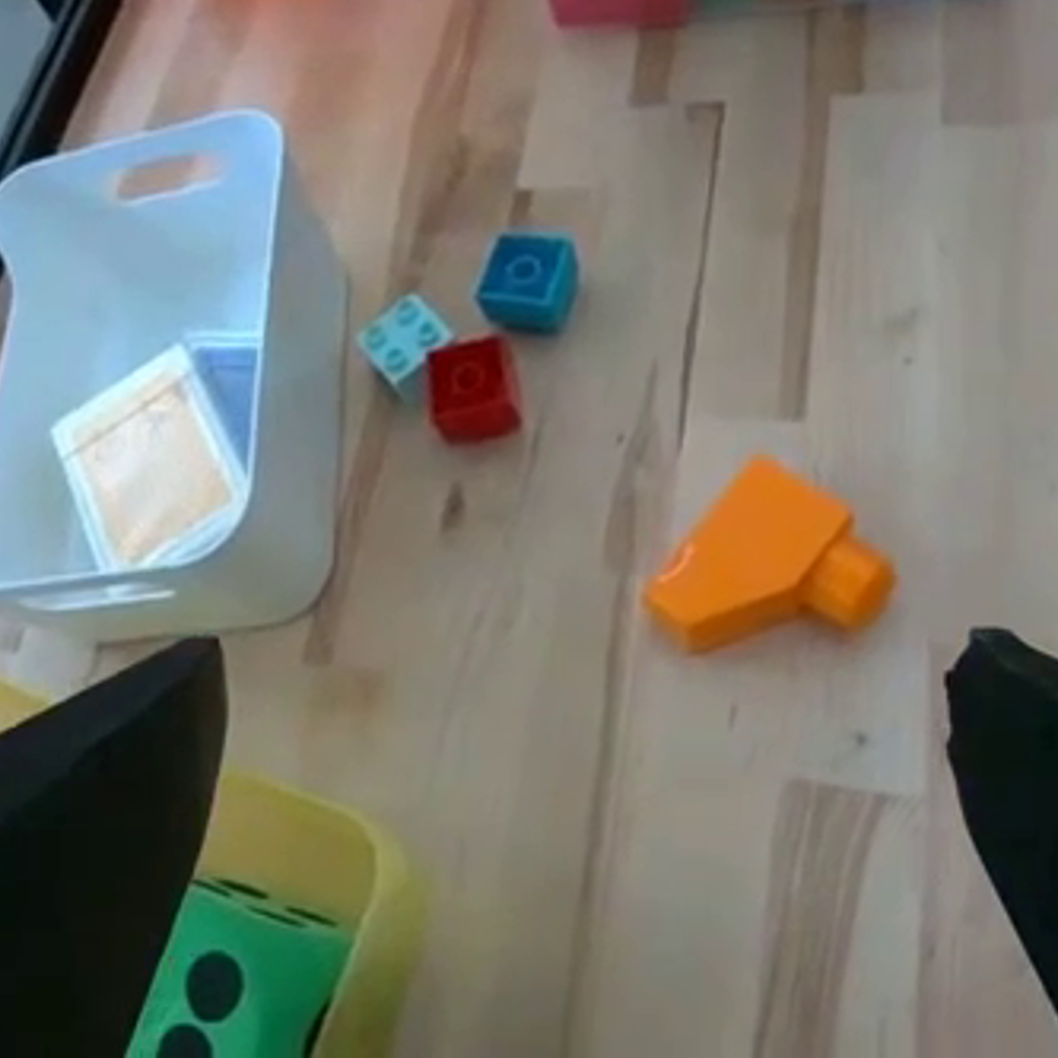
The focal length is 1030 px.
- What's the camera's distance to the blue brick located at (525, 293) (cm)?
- ~41.0 centimetres
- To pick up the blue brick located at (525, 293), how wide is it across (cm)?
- ~3.9 centimetres
